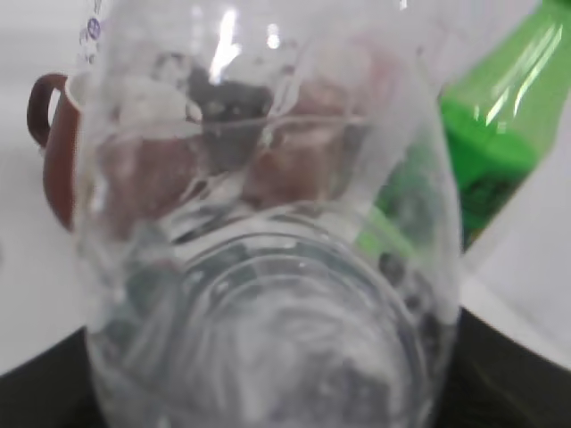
**How far from the camera would you say the surface at (537, 114) is? Use a full sentence.**
The estimated depth of the surface at (537, 114) from the camera is 0.212 meters.

**If you measured from the camera, would the surface at (53, 198) or the surface at (508, 390) be closer? Use a full sentence.**
Looking at the surface at (53, 198) and the surface at (508, 390), the camera sits closer to the surface at (508, 390).

**camera-to-surface at (542, 219) minus camera-to-surface at (502, 122)? Use a full sentence.**
Behind the surface at (502, 122), at a greater camera distance, sits the surface at (542, 219), by 0.150 meters.

**How much distance lies between the surface at (53, 198) and the surface at (537, 114), point to point? Use a full sentence.**
The actual distance between the surface at (53, 198) and the surface at (537, 114) is close to 0.266 meters.

**I'd like the distance from the camera to the surface at (554, 384). Use a full sentence.**
The range from the camera to the surface at (554, 384) is 0.063 meters.

**What distance separates the surface at (4, 57) from the camera? Use a full sentence.**
In camera coordinates, the surface at (4, 57) has a depth of 0.391 meters.

